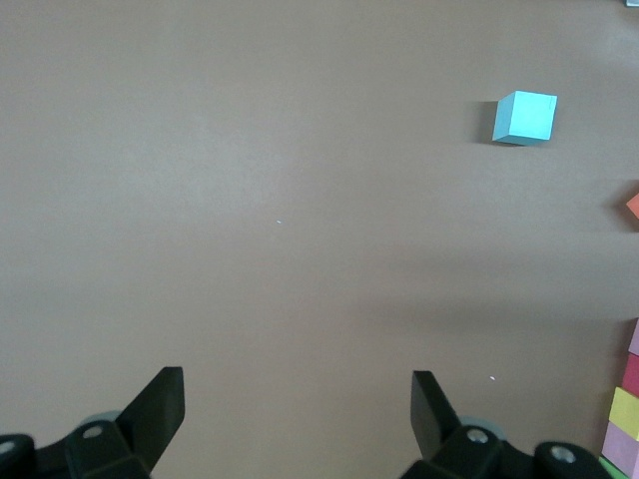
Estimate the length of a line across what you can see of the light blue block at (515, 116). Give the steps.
Real size: about 7.8 cm
Opposite edges: (496, 113), (552, 123)
Size in pixels = sqrt((552 - 496)^2 + (123 - 113)^2) = 57 px
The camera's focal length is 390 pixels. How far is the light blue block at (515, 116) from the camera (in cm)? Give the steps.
Distance = focal length * real size / size in pixels = 390 * 7.8 / 57 = 53.4 cm
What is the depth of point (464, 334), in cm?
63.4
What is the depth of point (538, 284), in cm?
62.5
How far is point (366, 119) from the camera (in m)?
0.60
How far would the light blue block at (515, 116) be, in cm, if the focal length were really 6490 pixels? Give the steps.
Distance = focal length * real size / size in pixels = 6490 * 7.8 / 57 = 888.1 cm
